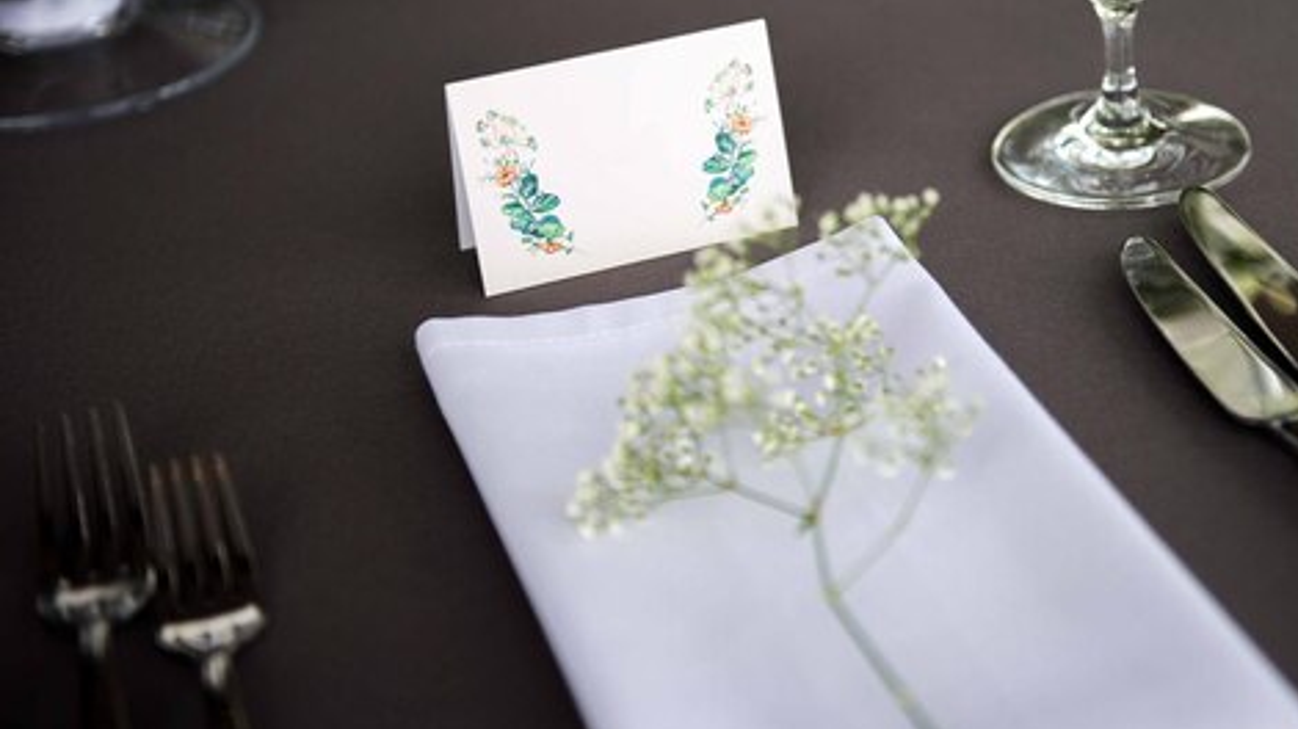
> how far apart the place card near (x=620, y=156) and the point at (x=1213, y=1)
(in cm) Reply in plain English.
Around 25.7 centimetres, point to point.
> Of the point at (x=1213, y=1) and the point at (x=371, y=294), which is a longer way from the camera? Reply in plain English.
The point at (x=1213, y=1) is more distant.
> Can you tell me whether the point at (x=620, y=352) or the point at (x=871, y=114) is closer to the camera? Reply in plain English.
The closer one is the point at (x=620, y=352).
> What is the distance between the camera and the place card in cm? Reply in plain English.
I'd say 90.6 centimetres.
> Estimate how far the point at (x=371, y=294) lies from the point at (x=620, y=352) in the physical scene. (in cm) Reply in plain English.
approx 9.9 centimetres
